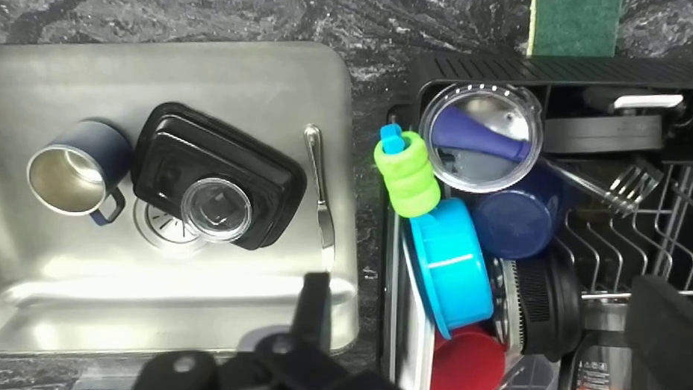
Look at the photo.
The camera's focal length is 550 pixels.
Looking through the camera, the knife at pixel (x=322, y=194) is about 762mm away.
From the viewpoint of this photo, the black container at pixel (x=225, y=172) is 700mm away.
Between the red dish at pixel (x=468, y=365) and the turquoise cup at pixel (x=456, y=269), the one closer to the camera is the turquoise cup.
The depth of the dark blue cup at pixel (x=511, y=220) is 408mm.
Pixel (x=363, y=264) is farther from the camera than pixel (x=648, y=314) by 522mm.
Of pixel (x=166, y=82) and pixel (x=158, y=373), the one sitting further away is pixel (x=166, y=82).
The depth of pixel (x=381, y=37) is 538mm.
